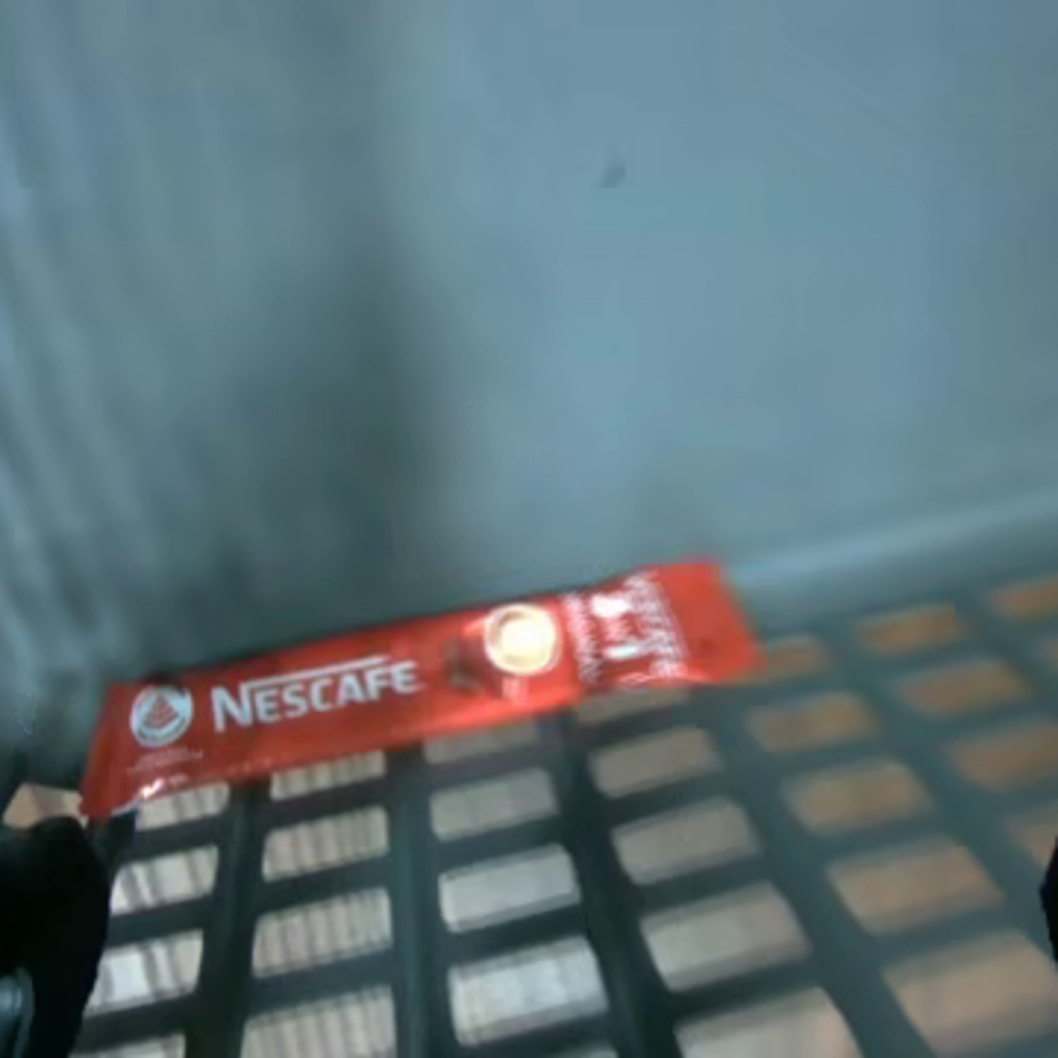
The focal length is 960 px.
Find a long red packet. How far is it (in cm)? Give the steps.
Location: (380, 689)
Opposite edges: (91, 753), (738, 613)
Span in pixels = sqrt((738 - 91)^2 + (753 - 613)^2) = 662 px
True span ≈ 15.3 cm
Distance = focal length * true span / span in pixels = 960 * 15.3 / 662 = 22.2 cm
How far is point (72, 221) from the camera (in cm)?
19.1
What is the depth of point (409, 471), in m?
0.221
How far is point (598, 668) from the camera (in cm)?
22.0
